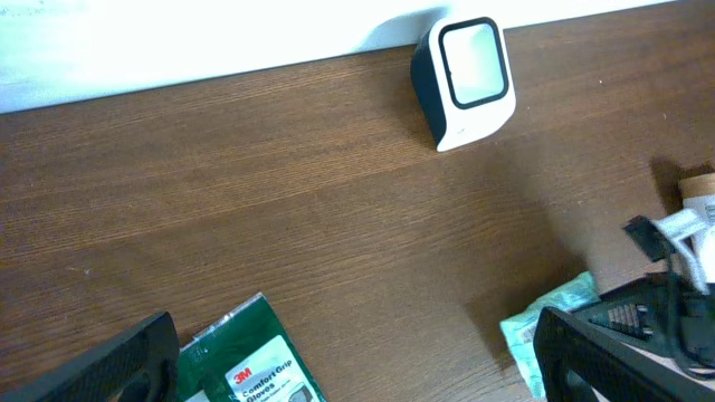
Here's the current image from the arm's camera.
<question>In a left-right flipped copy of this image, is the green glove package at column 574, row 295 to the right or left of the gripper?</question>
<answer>Left</answer>
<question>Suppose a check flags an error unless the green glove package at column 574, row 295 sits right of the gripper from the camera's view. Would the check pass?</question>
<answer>Yes</answer>
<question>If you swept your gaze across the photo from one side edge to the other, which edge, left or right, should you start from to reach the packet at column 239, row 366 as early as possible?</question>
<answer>Left</answer>
